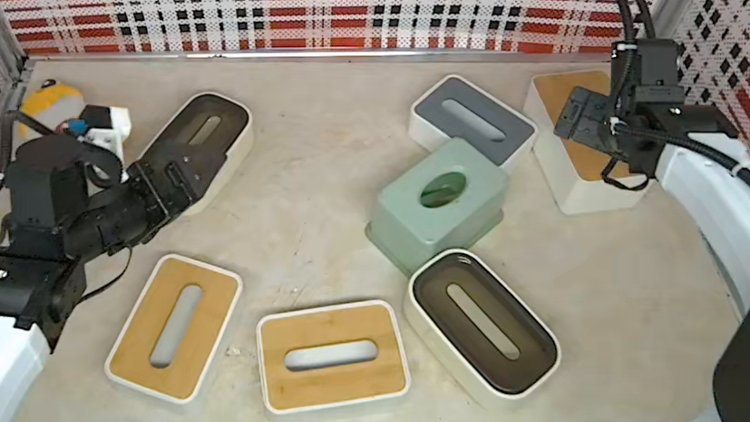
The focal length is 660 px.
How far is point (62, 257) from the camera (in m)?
0.573
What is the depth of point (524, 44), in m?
1.262
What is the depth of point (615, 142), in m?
0.699
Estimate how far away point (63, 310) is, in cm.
54.8
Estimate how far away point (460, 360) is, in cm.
81.2
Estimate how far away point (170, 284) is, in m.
0.889
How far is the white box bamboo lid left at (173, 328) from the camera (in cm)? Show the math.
Edge pixels: (149, 395), (197, 260)
Physical span ~ 17.6 cm
Span in the image = sqrt((197 - 149)**2 + (395 - 260)**2) = 143 px
Depth = focal length * physical span / span in the image = 660 * 17.6 / 143 = 81.2 cm
